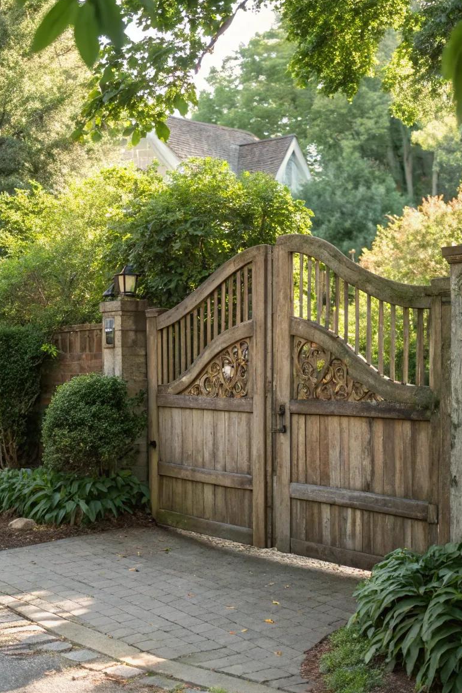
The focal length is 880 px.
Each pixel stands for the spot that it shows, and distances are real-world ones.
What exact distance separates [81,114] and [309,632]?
4761 mm

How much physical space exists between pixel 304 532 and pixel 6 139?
14.5m

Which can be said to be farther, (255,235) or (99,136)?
(255,235)

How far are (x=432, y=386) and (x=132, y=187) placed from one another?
7129mm

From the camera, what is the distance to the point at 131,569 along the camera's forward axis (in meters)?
7.05

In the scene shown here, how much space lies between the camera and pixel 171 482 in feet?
28.7

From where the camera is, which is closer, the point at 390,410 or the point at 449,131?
the point at 390,410

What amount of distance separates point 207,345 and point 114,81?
2.47 m

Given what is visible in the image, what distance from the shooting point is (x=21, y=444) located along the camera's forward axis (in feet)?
35.7

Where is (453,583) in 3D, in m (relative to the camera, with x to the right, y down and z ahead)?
(1.12, 1.20, 4.43)

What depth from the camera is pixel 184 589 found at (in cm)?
642

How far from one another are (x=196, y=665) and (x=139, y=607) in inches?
48.7

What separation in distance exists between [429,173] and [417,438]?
34780 millimetres

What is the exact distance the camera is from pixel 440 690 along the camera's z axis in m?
4.07

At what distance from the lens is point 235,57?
40.4 metres

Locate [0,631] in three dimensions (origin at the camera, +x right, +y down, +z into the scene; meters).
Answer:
(-1.40, 1.74, 5.44)

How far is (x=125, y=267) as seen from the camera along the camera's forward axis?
30.4 feet

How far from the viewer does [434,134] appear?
88.7 ft

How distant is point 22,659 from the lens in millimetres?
4911

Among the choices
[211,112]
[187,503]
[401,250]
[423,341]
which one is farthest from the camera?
[211,112]

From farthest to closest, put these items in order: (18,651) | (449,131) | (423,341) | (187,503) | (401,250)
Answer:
1. (449,131)
2. (401,250)
3. (187,503)
4. (423,341)
5. (18,651)

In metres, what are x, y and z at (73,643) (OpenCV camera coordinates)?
(-0.92, 1.74, 5.21)

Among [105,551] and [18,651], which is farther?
[105,551]
